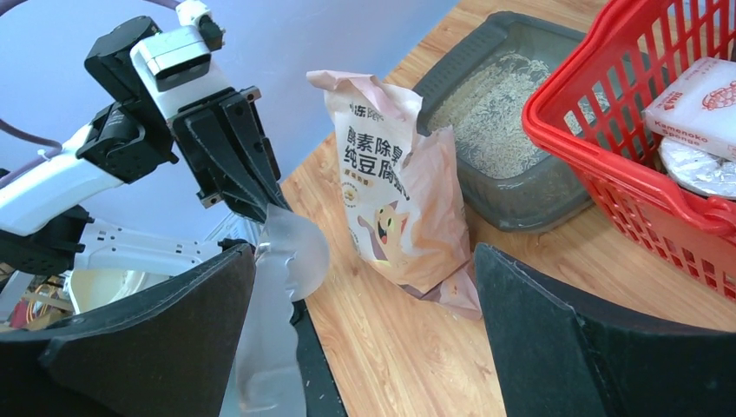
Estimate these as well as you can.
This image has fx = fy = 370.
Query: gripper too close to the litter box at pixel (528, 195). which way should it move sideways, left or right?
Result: left
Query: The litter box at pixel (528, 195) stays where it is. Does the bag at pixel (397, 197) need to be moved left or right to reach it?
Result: right
